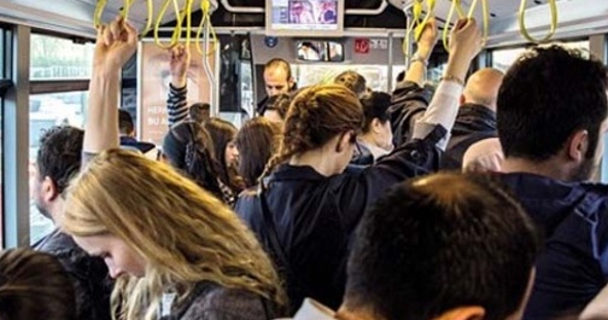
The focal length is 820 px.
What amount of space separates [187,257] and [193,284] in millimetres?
49

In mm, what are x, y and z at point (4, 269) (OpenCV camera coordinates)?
(-511, 187, 1392)

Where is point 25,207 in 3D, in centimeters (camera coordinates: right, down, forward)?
(-118, 20, 348)

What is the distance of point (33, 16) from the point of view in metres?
3.38

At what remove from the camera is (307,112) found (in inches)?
86.7

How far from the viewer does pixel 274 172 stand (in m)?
2.18

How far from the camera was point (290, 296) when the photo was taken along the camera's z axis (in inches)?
84.1

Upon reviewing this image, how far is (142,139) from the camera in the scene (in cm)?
599

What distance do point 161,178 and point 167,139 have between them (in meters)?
1.58

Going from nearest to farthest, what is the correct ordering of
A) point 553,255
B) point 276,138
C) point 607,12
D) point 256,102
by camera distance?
point 553,255
point 276,138
point 607,12
point 256,102

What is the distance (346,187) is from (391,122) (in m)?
1.19

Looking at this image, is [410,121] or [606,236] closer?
[606,236]

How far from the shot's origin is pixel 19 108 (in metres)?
3.41

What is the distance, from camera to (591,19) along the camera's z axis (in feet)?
11.9

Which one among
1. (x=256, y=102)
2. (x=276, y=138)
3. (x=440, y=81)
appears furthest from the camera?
(x=256, y=102)

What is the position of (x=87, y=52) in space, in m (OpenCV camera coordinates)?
(-1.27, -0.63, 4.79)

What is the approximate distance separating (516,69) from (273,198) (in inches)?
31.2

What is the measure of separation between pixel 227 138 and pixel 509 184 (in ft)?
5.72

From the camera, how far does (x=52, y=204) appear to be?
6.81 feet

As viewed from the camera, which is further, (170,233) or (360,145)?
(360,145)

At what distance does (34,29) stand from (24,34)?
0.82 ft

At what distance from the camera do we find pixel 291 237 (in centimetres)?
209

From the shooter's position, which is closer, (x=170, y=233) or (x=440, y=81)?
(x=170, y=233)
